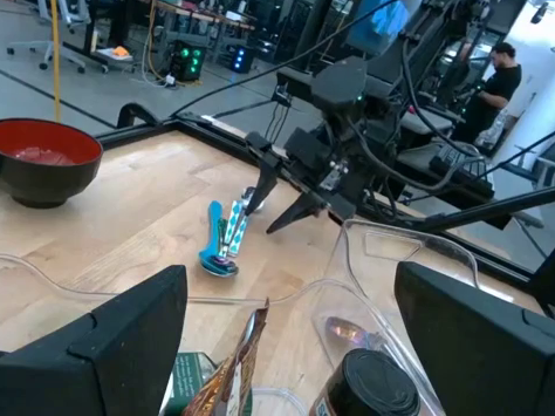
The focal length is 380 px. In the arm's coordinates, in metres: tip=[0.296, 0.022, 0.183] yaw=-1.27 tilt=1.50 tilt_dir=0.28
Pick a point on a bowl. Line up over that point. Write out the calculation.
Bowl: pixel (31, 176)
Where the gripper would land: below the picture
Gap right in the picture ≈ -0.187 m
Gap up in the picture ≈ 0.241 m
Picture right, in the arm's axes = (cos(yaw), sin(yaw)) = (cos(-1.27), sin(-1.27)) = (0.296, -0.955)
Picture up, in the arm's axes = (-sin(yaw), cos(yaw)) = (0.955, 0.296)
Move = gap right · picture right + gap up · picture up = -0.187 · (0.296, -0.955) + 0.241 · (0.955, 0.296) = (0.175, 0.250) m
Target = tip + move = (0.296, 0.022) + (0.175, 0.250) = (0.471, 0.272) m
Distance to move = √(0.175² + 0.250²) = 0.305 m
Lined up already (within 0.02 m)? 0.305 ≥ 0.02, so no
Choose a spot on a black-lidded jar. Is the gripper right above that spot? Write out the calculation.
Black-lidded jar: pixel (369, 390)
Where the gripper would land: below the picture
Gap right in the picture ≈ 0.082 m
Gap up in the picture ≈ 0.046 m
Picture right, in the arm's axes = (cos(yaw), sin(yaw)) = (cos(-1.27), sin(-1.27)) = (0.296, -0.955)
Picture up, in the arm's axes = (-sin(yaw), cos(yaw)) = (0.955, 0.296)
Move = gap right · picture right + gap up · picture up = 0.082 · (0.296, -0.955) + 0.046 · (0.955, 0.296) = (0.068, -0.065) m
Target = tip + move = (0.296, 0.022) + (0.068, -0.065) = (0.364, -0.043) m
Distance to move = √(0.068² + (-0.065)²) = 0.094 m
Lined up (within 0.02 m)? 0.094 ≥ 0.02, so no
